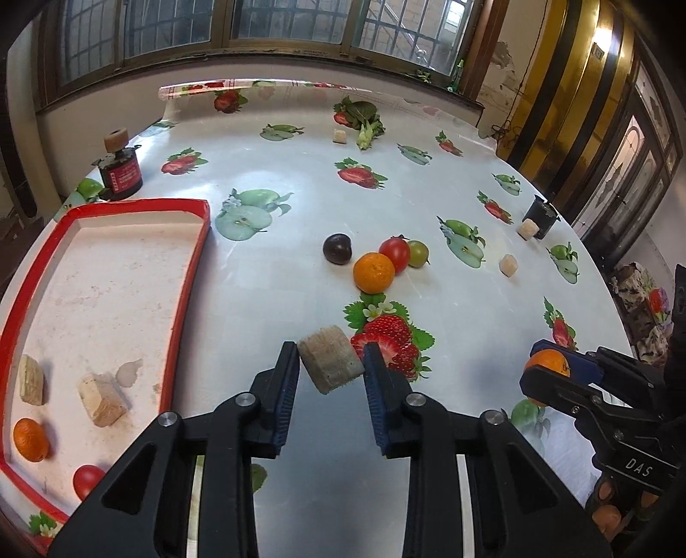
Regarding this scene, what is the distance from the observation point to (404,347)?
203 millimetres

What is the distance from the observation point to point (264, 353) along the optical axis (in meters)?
0.181

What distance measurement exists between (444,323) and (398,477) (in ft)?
0.462

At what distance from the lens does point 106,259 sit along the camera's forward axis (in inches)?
7.70

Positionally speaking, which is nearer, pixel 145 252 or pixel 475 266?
pixel 145 252

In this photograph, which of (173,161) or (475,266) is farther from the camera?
(173,161)

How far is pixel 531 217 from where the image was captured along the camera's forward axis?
379 millimetres

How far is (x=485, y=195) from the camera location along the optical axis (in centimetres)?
43.0

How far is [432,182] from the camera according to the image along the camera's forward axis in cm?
40.0

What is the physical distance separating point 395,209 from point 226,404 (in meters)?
0.304

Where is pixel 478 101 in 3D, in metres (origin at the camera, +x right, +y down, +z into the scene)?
(0.800, -0.966, 1.009)

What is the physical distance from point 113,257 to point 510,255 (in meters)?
0.459

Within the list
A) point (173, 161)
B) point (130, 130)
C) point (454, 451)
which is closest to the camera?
point (454, 451)

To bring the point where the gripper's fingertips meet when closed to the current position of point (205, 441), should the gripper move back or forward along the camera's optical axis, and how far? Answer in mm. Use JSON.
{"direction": "back", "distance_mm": 66}

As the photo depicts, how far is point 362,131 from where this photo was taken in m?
0.430

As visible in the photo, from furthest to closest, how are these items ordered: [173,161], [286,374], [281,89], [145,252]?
1. [281,89]
2. [173,161]
3. [145,252]
4. [286,374]

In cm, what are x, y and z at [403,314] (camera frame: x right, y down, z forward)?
(6.5, 2.9, 22.3)

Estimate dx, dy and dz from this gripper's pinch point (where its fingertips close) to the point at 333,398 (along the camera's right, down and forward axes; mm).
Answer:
(3, 46, 39)

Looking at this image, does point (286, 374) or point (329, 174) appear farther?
point (329, 174)

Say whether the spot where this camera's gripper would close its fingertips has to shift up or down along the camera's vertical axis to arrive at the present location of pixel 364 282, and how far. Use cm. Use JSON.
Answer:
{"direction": "up", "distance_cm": 3.4}

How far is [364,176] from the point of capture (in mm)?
363

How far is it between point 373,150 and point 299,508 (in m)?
0.504

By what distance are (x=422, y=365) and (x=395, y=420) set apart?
5.32 inches

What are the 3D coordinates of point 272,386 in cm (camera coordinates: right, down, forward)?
(-2.0, 3.7, 8.7)

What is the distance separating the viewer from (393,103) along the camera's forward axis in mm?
494

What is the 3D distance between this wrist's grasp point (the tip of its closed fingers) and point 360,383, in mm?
66

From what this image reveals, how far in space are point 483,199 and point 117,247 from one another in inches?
22.00
